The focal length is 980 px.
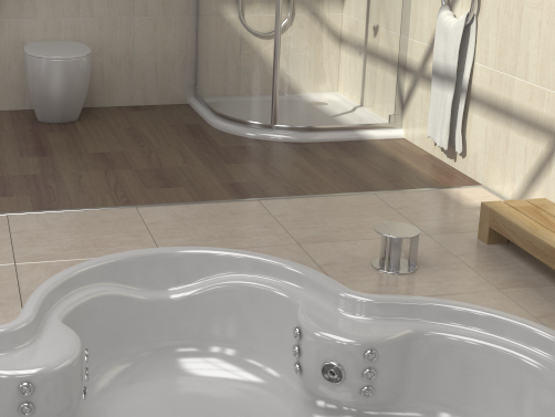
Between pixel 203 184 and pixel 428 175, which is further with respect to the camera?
pixel 428 175

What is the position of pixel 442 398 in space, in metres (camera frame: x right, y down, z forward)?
(0.50, 0.58, 3.10)

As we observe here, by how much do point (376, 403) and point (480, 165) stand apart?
1.57 metres

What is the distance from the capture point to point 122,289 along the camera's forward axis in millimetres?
3292

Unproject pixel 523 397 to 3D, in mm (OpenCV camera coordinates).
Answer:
(702, 540, 2954)

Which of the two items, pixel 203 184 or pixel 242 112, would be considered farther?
pixel 242 112

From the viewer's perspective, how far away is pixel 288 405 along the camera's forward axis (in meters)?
3.23

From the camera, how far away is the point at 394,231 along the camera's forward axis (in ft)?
10.9

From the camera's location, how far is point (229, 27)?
15.9 ft

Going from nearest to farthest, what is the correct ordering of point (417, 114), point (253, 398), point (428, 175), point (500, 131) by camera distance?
1. point (253, 398)
2. point (500, 131)
3. point (428, 175)
4. point (417, 114)

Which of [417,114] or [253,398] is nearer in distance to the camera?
[253,398]

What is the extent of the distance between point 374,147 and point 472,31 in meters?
0.81

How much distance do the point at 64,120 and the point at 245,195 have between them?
4.70 feet

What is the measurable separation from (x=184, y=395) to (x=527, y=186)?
1.63m

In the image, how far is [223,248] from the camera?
11.2 ft

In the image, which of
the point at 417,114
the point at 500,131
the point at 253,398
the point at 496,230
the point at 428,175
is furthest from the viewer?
the point at 417,114

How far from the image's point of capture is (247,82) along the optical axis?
4.86 metres

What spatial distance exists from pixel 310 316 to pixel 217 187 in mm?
1157

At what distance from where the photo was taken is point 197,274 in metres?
3.40

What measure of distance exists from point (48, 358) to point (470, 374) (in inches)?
49.4

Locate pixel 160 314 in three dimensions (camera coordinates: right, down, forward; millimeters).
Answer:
(-400, 363, 3365)

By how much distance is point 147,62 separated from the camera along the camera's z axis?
538 centimetres

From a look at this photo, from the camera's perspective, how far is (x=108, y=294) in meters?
3.22
